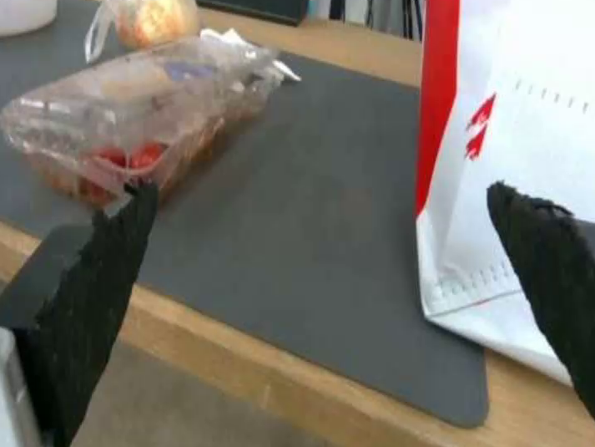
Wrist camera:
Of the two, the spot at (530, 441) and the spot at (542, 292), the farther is the spot at (530, 441).
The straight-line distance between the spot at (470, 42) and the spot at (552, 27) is 3.5 cm.
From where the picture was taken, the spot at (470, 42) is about 18.4 cm away.
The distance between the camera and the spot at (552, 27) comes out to 15.7 cm.
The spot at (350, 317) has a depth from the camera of 20.9 cm.
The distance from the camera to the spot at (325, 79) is 47.4 cm.
